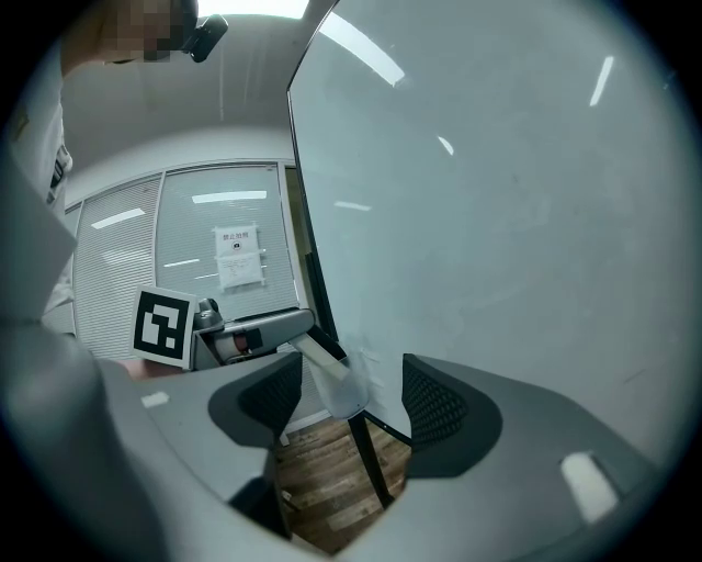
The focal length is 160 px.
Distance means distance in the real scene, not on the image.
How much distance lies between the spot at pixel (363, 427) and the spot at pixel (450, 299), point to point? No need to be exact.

36 centimetres

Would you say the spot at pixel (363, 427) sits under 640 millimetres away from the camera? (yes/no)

Yes

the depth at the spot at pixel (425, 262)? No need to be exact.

13 centimetres

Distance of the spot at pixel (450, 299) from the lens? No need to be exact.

12 centimetres

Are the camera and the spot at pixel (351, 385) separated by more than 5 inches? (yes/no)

Yes

